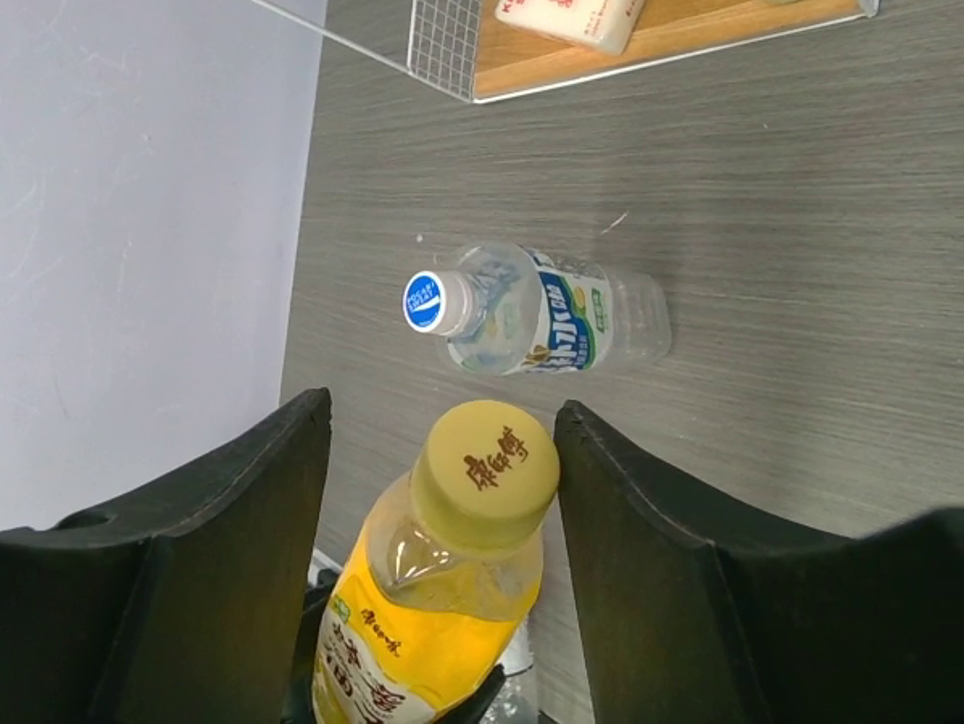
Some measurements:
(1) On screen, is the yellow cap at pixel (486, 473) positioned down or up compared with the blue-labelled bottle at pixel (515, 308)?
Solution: down
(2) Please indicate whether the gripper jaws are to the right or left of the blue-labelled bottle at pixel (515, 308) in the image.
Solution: left
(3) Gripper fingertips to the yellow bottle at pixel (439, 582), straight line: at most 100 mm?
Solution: yes
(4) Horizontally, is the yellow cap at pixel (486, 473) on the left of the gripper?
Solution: no
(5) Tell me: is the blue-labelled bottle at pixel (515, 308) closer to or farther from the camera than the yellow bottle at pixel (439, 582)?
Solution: farther
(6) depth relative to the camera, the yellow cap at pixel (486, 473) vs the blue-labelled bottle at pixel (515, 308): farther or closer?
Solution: closer
